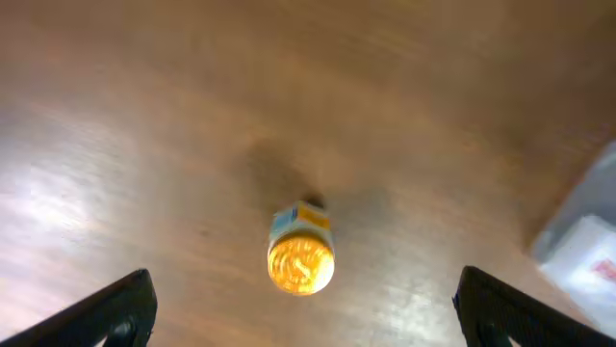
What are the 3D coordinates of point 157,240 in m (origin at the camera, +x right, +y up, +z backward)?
(-0.120, -0.052, -0.245)

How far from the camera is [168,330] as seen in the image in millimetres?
269

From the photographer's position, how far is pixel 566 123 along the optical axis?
0.22 metres

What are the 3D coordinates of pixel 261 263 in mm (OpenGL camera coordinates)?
(-38, -71, -250)

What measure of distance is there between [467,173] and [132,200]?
0.824ft

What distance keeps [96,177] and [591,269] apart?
35.7cm

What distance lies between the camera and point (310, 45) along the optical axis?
0.673ft

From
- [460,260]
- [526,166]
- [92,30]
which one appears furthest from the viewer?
[460,260]

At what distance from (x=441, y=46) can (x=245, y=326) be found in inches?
10.41

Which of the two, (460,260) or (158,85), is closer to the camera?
(158,85)

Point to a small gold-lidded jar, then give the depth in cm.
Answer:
[300, 260], 19.0 cm

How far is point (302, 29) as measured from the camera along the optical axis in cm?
20.3

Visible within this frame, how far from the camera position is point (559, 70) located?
209mm

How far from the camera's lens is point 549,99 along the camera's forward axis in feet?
0.70

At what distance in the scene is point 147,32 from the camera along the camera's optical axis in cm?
20.3

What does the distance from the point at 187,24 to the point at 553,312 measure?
228 mm

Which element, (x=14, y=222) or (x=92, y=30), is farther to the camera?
(x=14, y=222)

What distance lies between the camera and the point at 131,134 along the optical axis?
0.728ft
